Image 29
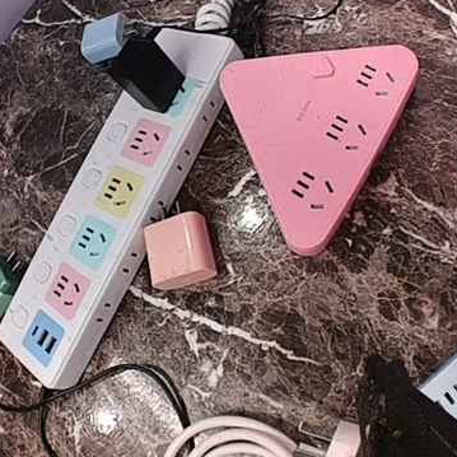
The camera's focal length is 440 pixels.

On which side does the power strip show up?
left

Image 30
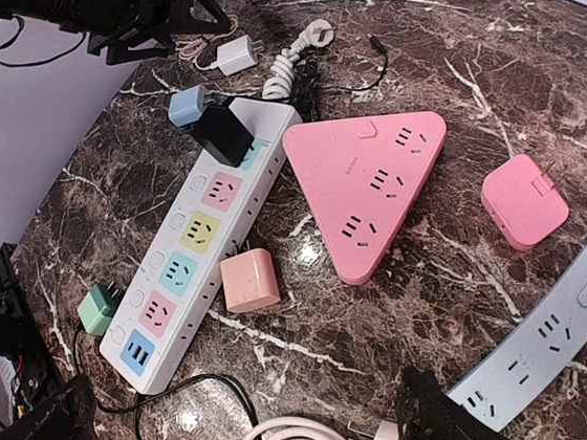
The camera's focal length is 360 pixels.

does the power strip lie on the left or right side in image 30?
left

